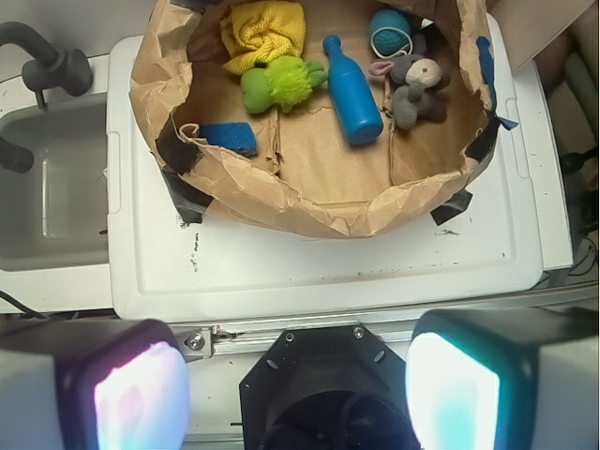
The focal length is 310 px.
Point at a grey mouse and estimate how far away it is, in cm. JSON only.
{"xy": [416, 88], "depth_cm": 25.0}
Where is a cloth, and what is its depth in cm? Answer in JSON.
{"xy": [265, 33], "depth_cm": 26.4}
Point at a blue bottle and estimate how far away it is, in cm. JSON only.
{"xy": [352, 88], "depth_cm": 26.2}
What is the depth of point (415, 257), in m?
0.278
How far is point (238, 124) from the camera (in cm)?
27.4
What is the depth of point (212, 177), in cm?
17.1
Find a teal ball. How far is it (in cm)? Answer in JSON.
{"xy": [390, 27], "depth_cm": 25.9}
